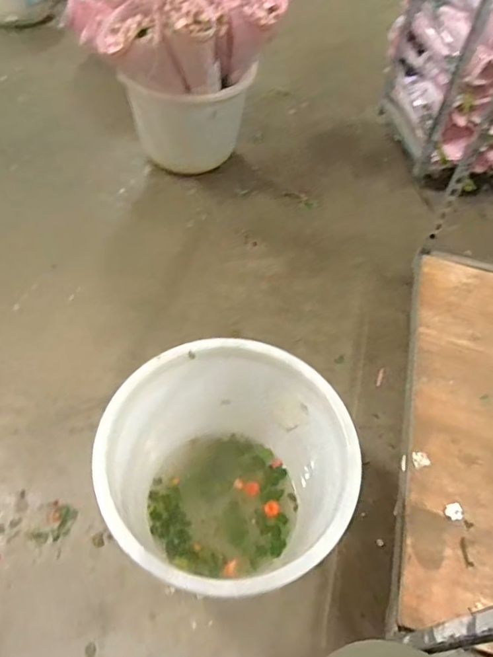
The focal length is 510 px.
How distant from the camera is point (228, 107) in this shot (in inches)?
84.33

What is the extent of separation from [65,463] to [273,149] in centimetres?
169.4

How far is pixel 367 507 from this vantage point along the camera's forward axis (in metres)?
1.516

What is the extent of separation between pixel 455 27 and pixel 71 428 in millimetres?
2075

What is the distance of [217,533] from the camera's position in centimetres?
139.9

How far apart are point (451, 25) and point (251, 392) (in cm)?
169.3

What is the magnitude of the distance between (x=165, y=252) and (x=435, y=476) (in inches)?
53.85

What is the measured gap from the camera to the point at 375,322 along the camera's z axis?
6.663 ft

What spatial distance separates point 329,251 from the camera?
89.00 inches

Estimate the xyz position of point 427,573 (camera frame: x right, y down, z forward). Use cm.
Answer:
(44.7, 60.5, 125.4)

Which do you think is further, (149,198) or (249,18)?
(149,198)

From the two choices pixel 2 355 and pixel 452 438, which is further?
pixel 2 355

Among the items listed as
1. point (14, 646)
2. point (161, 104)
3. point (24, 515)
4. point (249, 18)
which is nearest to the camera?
point (14, 646)

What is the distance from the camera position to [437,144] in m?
2.184

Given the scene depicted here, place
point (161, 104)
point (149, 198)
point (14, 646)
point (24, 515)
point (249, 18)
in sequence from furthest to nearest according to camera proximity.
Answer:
1. point (149, 198)
2. point (161, 104)
3. point (249, 18)
4. point (24, 515)
5. point (14, 646)

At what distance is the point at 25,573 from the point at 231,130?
187.5 cm

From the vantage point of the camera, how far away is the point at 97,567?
1364mm

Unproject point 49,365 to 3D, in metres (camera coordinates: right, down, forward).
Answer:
(-0.683, 0.127, 1.761)

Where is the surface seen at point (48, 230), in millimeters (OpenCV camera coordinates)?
(-823, -408, 2110)

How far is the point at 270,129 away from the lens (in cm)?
249.0

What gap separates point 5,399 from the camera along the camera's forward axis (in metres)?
1.682

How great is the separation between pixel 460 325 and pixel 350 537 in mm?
801
